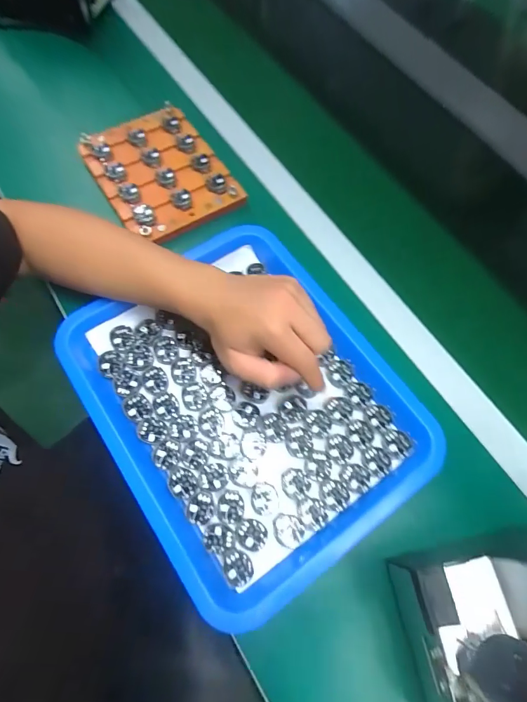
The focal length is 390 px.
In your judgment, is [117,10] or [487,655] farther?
[117,10]

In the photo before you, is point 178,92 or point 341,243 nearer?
point 341,243

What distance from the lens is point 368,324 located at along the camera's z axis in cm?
45.6

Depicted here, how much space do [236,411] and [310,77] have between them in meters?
1.08

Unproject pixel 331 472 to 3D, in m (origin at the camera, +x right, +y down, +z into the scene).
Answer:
(0.065, 0.116, 0.368)

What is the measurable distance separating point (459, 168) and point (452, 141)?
3.94 inches

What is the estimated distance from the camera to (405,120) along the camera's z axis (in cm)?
99.1

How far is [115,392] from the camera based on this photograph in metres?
0.39

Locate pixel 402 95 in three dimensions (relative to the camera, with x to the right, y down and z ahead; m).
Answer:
(0.325, -0.598, 0.906)

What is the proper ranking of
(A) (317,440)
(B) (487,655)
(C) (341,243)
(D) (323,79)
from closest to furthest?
1. (B) (487,655)
2. (A) (317,440)
3. (C) (341,243)
4. (D) (323,79)

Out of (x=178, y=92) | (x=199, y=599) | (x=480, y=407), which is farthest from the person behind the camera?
(x=178, y=92)

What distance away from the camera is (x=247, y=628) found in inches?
11.81

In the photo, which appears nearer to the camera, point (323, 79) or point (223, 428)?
point (223, 428)

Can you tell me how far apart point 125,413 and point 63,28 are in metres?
0.66

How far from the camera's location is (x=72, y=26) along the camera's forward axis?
620 mm

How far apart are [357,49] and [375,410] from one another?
847mm

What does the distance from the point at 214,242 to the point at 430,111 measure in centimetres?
83.3

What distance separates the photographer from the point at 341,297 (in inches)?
18.53

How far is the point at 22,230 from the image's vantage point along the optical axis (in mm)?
370

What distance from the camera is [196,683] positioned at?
0.44m

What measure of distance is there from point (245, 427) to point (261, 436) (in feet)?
0.06

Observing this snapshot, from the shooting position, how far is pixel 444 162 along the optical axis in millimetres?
1105

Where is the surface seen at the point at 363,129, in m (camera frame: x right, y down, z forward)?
(0.277, -0.614, 1.074)
